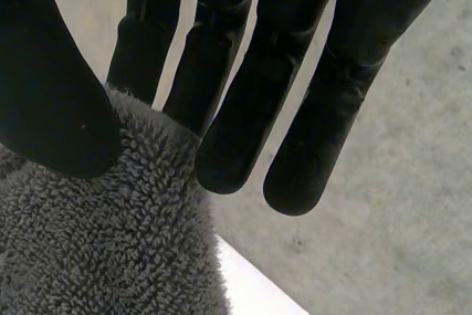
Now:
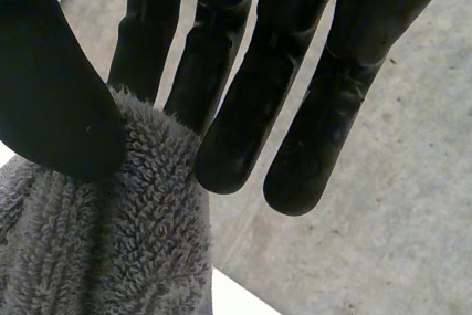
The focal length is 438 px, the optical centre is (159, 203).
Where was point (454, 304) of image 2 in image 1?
[400, 249]
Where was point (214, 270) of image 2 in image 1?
hidden
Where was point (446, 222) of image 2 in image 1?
[407, 166]
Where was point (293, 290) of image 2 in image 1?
[245, 222]
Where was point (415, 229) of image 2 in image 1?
[375, 170]
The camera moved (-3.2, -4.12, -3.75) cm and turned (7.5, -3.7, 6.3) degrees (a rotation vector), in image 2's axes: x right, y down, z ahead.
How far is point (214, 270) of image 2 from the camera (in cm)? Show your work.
Match in image 1: hidden, so can't triangulate
Depth ≈ 78.3 cm
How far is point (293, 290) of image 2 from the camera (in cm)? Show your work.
Match in image 1: (245, 222)
Lens distortion: small
Corrected for the turn = (245, 222) rotated by (-7.5, 3.7, -6.3) degrees = (281, 269)
Disparity in y = 269 − 290 = -21 px
Pixels from centre = 269 − 203 = 66 px
Depth = (focal length × move down − pixels from centre × move ahead) / disparity = (438 × (-4.12) − 66 × (-3.75)) / (-21) = (-1804.56 − (-247.5)) / (-21) = -1557.06 / (-21) = 74.1 cm
